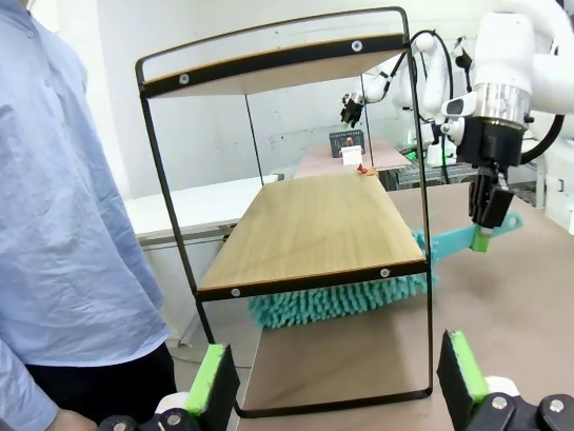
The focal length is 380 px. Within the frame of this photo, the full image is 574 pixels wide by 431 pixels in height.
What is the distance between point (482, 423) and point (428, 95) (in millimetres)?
1964

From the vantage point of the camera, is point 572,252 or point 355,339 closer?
point 355,339

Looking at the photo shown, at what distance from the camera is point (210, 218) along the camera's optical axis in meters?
1.187

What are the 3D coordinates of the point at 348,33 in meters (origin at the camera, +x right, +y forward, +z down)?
(0.520, 3.123, -1.646)

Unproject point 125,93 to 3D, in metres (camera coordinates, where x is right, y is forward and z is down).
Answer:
(-0.873, 1.866, -0.667)

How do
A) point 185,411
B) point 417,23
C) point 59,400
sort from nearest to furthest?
point 185,411
point 59,400
point 417,23

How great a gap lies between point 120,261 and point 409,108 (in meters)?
2.412

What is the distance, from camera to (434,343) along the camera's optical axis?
423 millimetres

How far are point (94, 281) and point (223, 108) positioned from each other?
3112 mm

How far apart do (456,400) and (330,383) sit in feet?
1.047

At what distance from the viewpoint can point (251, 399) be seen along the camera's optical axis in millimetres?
393

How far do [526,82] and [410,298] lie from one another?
0.350 m

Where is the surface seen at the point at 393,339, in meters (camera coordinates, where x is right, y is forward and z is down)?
(0.134, 0.449, 0.157)

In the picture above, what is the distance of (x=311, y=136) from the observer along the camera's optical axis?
135.43 inches

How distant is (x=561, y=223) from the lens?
0.815 m

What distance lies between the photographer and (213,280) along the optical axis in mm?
335

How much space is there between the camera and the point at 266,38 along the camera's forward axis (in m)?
3.176

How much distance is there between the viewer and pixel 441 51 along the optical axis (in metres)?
1.695

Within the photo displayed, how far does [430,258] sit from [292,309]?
0.287 m

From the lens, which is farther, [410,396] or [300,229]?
[300,229]

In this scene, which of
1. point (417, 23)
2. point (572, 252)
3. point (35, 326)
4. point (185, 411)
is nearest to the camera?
point (185, 411)

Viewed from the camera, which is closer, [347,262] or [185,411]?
[185,411]

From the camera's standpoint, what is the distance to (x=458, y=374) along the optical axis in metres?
0.108
